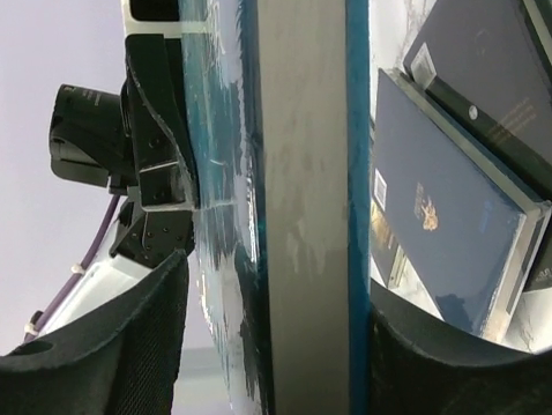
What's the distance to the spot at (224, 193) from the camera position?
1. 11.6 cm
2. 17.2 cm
1

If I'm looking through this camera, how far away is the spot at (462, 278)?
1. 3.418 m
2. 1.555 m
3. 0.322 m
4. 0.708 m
3

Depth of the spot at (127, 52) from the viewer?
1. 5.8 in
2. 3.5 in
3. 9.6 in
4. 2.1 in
3

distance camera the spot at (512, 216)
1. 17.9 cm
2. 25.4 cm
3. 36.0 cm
2

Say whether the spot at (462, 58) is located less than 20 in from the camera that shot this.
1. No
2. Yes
2

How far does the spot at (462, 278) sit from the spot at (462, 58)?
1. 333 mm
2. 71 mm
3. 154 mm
3

